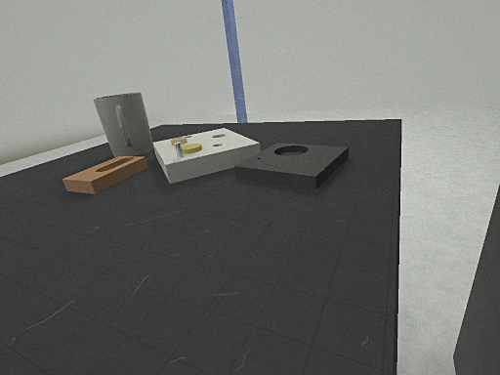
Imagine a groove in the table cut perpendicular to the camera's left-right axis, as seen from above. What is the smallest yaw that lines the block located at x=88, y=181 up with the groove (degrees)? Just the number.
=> 26
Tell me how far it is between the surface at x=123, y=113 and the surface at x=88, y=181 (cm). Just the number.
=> 20
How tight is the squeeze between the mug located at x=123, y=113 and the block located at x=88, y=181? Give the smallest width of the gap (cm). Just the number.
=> 4
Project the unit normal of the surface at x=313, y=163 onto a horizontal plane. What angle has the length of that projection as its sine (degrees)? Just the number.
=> 0
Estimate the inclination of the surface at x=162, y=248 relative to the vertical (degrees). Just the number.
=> 90
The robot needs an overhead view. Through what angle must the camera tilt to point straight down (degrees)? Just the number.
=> 66
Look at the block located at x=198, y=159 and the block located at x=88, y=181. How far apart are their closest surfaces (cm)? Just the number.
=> 2
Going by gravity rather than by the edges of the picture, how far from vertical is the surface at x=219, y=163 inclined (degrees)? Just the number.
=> 0
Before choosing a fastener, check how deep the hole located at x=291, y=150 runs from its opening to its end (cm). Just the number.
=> 1
